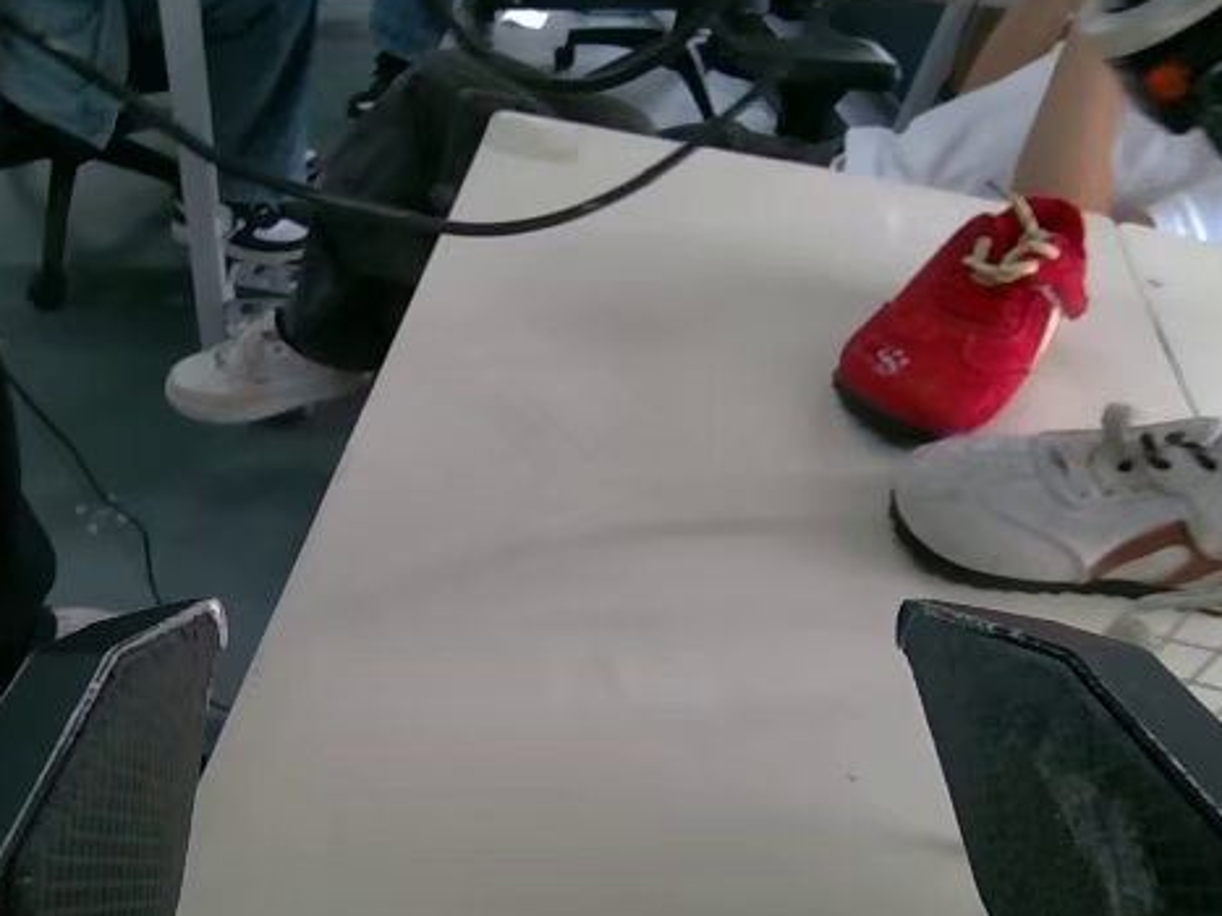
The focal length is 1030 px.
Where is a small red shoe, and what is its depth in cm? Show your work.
Location: (945, 357)
Opposite edges: (924, 270), (1027, 373)
Size in pixels = √((1027 − 924)² + (373 − 270)²) = 146 px
Real size ≈ 6.6 cm
Distance = focal length × real size ÷ size in pixels = 1030 × 6.6 ÷ 146 = 46.6 cm
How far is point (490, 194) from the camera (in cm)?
55.4
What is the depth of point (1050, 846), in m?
0.076
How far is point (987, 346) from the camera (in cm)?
43.4
